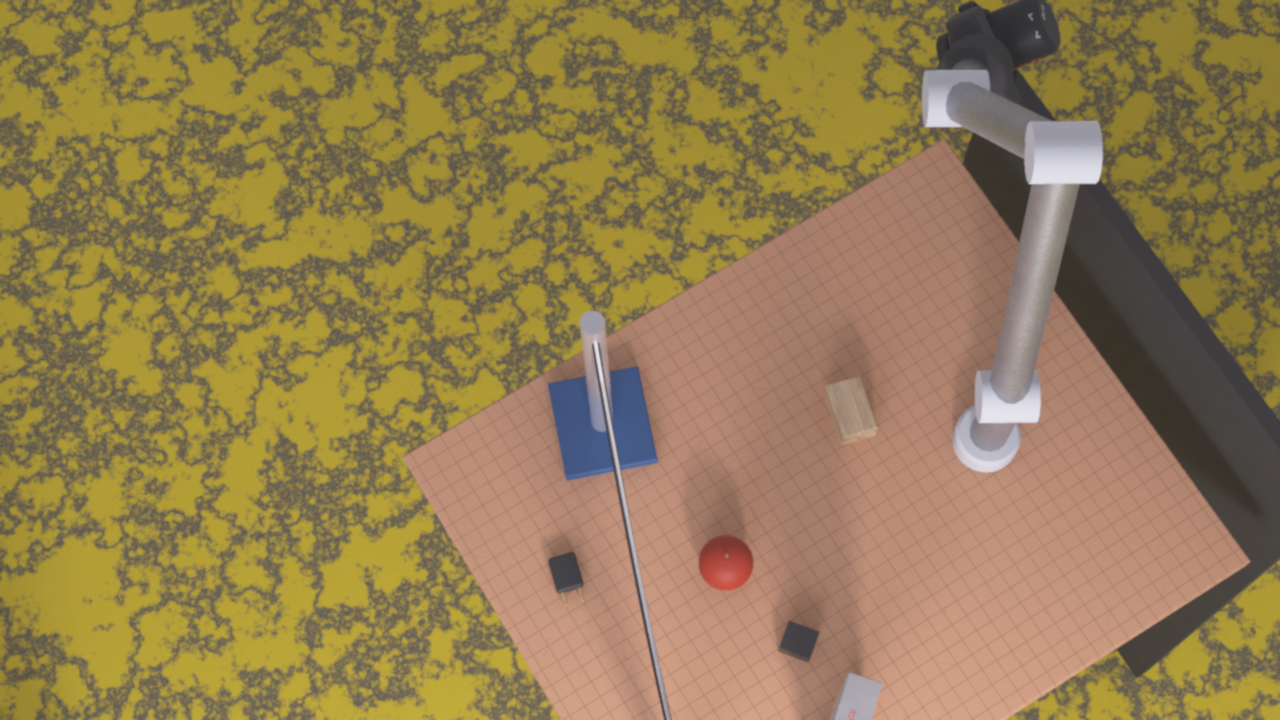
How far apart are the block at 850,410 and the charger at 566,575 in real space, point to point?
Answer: In the real scene, the block at 850,410 and the charger at 566,575 are separated by 0.37 m, point to point.
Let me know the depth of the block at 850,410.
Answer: The range from the camera to the block at 850,410 is 2.45 m.
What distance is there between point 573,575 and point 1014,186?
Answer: Point 573,575 and point 1014,186 are 0.74 m apart.
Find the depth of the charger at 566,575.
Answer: The distance from the camera to the charger at 566,575 is 2.42 m.
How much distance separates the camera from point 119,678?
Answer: The estimated depth of point 119,678 from the camera is 3.30 m.
